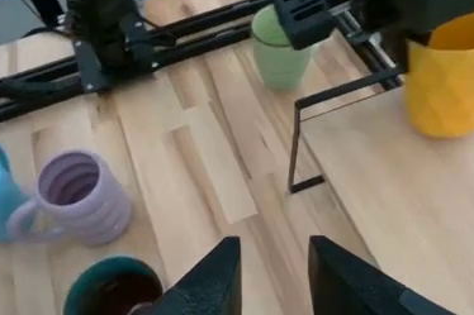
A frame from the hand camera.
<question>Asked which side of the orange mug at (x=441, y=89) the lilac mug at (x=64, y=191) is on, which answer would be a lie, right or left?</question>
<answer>right</answer>
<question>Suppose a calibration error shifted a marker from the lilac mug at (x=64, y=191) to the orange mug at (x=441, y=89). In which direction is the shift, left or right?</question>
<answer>right</answer>
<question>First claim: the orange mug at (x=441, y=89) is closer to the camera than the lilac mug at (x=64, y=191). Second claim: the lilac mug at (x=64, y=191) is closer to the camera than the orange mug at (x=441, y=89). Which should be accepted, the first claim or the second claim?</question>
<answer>the first claim</answer>
